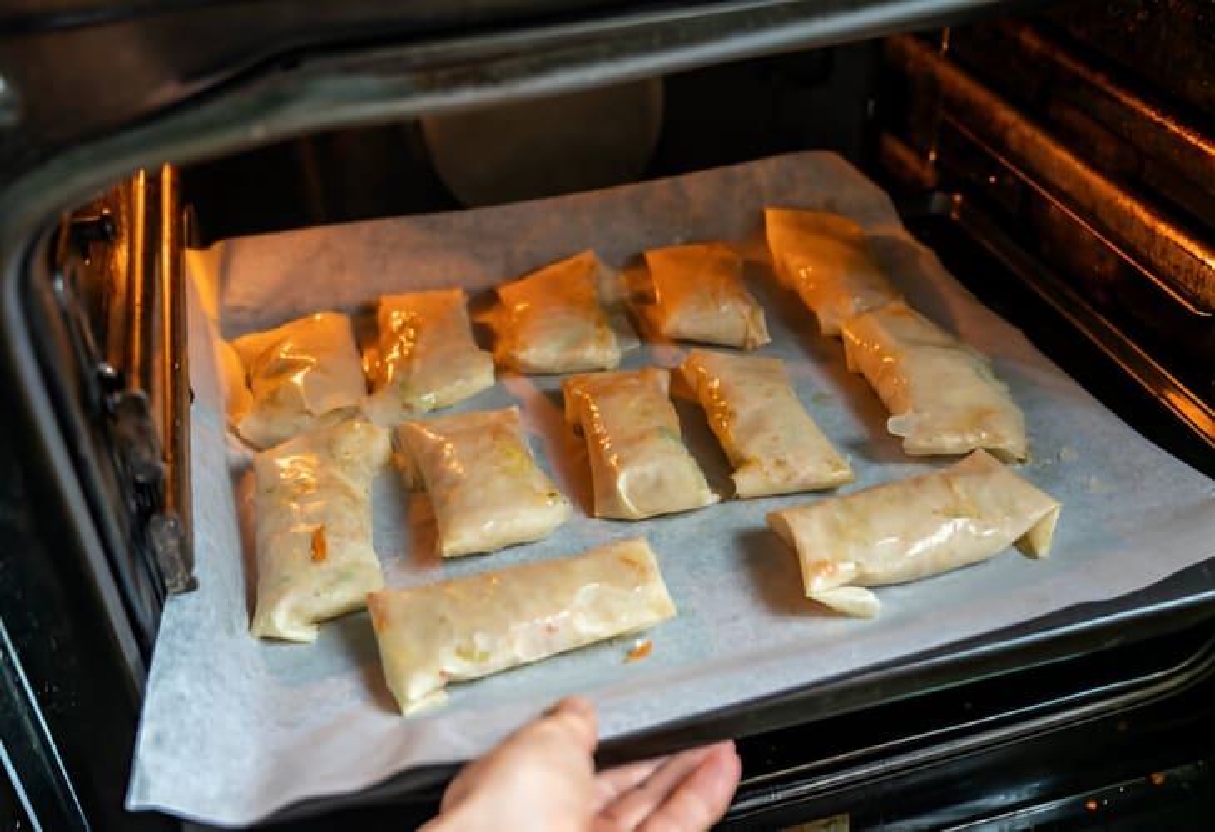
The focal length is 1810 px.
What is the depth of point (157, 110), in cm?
50.1
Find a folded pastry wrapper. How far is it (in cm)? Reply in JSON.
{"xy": [515, 618], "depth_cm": 67.0}
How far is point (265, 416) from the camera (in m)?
0.78
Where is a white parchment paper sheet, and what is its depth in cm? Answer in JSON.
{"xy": [711, 561], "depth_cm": 71.9}
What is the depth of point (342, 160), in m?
0.89
